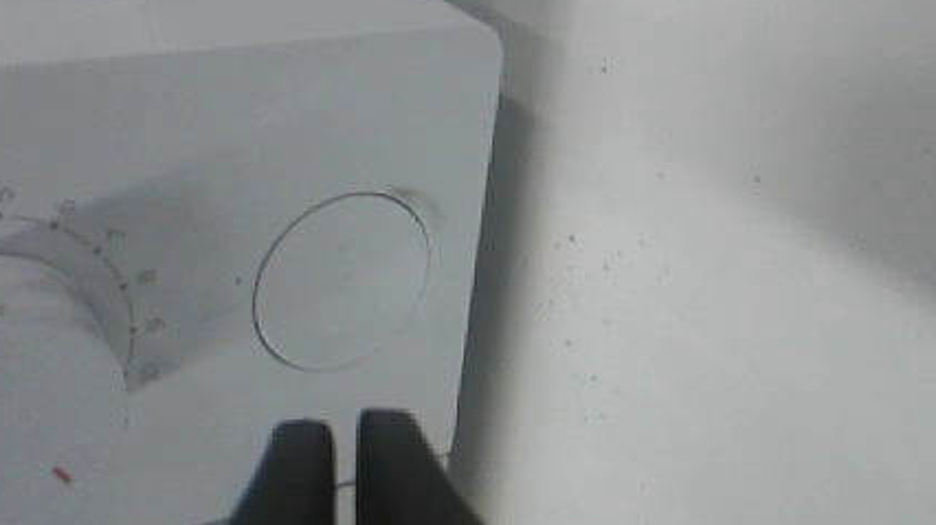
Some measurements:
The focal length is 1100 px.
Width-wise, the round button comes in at 1.3 in.
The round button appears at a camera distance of 7.5 in.
